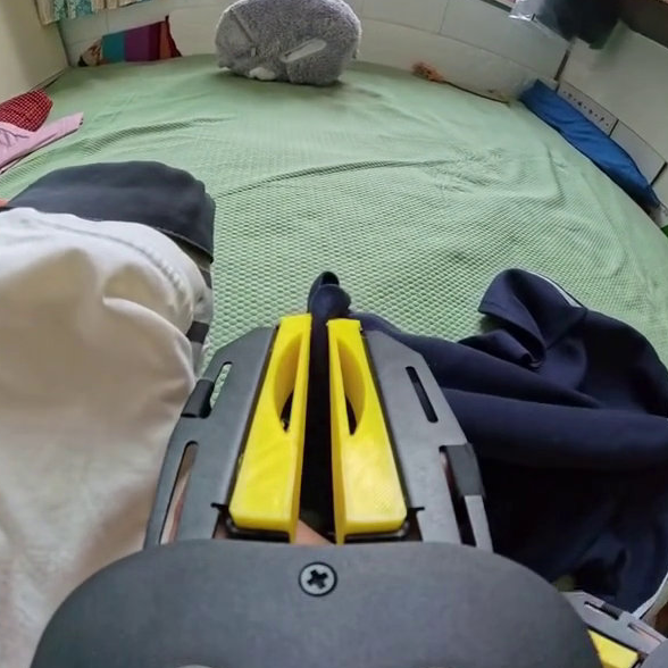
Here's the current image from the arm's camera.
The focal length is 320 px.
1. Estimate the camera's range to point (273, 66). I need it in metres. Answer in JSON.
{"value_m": 0.742}
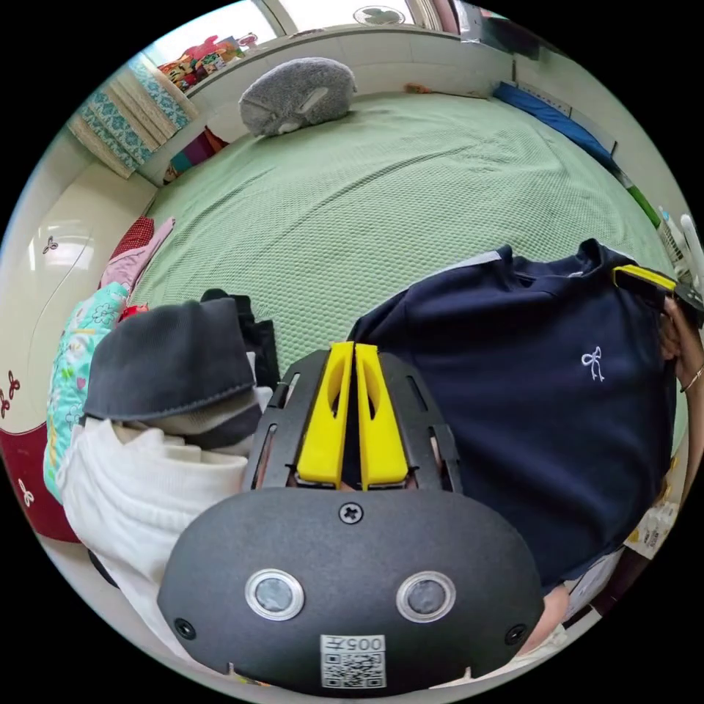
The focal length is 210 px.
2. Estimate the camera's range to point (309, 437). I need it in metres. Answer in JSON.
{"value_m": 0.073}
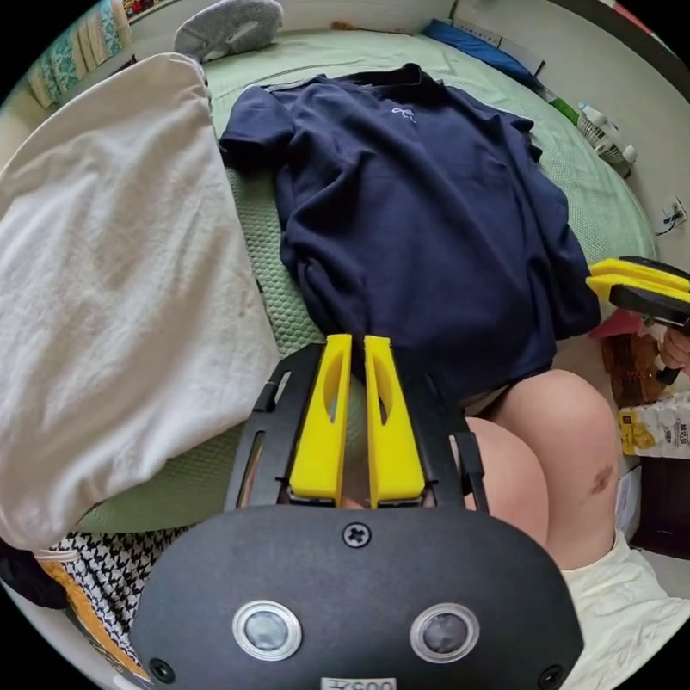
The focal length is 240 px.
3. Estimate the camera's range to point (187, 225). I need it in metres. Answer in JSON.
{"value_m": 0.133}
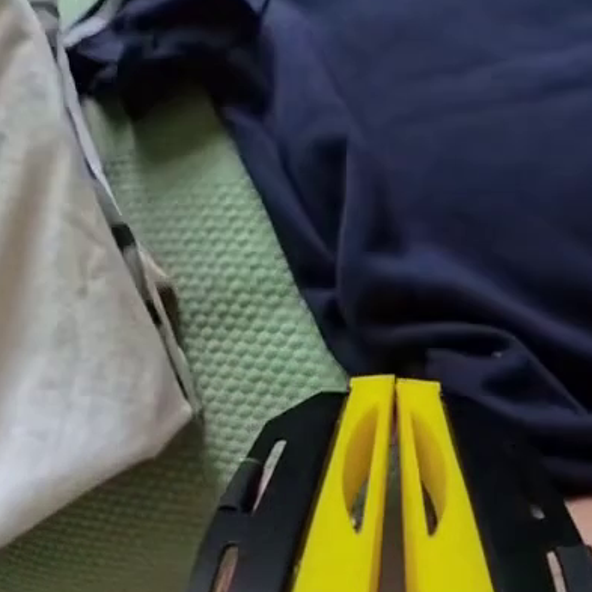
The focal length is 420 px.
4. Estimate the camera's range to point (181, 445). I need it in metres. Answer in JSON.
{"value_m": 0.200}
